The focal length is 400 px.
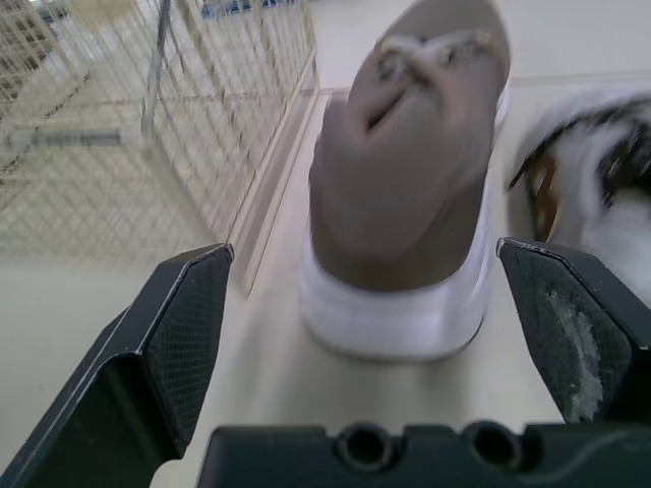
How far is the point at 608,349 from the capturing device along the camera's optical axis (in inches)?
2.47

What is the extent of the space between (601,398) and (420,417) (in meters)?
0.087

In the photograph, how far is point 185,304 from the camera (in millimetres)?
73

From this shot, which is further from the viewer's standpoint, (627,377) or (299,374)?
(299,374)

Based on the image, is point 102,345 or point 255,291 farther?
point 255,291

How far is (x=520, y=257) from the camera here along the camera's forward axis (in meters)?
0.093

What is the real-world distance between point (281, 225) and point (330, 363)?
8.3cm

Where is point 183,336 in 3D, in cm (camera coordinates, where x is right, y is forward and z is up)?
(-2.6, 7.1, -1.7)

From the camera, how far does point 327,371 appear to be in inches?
6.23

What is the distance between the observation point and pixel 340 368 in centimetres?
15.8

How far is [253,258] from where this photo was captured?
20.2cm

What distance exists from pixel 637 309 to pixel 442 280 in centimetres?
8.1

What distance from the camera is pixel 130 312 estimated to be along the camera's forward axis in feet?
0.216

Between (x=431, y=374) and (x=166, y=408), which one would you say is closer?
(x=166, y=408)

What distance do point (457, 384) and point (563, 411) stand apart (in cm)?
7.4

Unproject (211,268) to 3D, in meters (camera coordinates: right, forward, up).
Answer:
(-0.027, 0.090, -0.006)

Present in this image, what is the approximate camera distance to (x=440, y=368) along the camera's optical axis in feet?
0.493

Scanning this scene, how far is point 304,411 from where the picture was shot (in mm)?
151

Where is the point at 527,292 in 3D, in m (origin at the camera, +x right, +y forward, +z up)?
(0.046, 0.090, -0.011)

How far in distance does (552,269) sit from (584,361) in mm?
18
